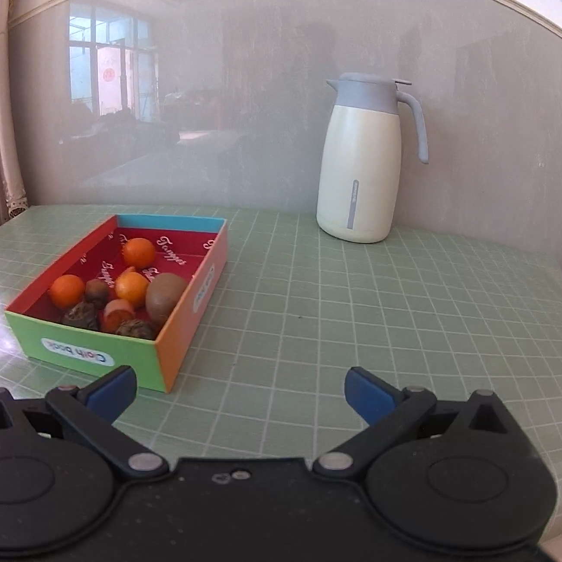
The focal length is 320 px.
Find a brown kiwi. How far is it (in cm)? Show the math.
Position in the image: (164, 297)
Endpoints: (149, 317), (175, 274)
Size in pixels = √((175 − 149)² + (317 − 274)²) = 50 px
True size ≈ 4.9 cm
Distance = focal length × true size / size in pixels = 320 × 4.9 / 50 = 31.4 cm
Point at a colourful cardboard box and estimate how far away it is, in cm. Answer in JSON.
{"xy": [84, 347], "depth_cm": 23.4}
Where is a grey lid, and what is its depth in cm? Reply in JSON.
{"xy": [368, 77], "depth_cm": 35.2}
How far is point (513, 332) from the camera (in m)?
0.296
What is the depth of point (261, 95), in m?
0.503
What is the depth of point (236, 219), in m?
0.552
